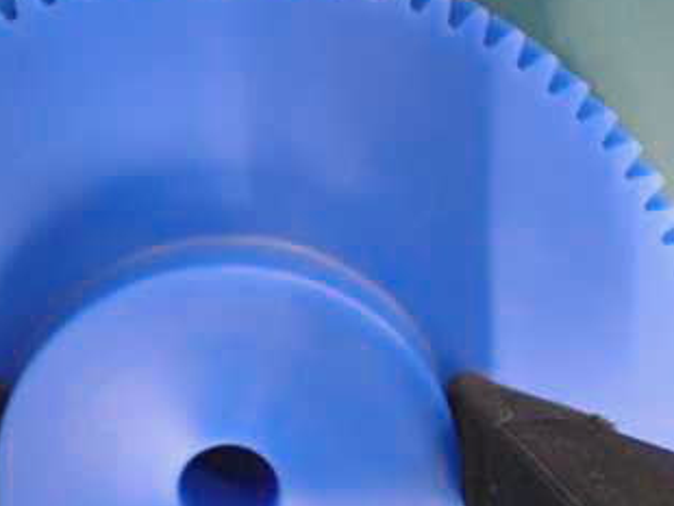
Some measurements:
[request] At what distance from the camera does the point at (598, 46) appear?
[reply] 18.4 cm
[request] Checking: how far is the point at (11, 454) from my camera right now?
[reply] 16.2 cm
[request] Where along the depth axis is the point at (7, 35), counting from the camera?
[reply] 16.1 cm
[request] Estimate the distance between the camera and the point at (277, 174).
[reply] 16.6 cm
